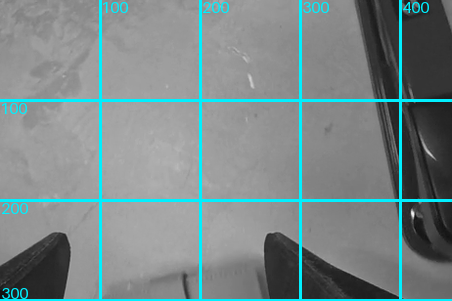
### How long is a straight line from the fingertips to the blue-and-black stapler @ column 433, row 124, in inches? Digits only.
4.6

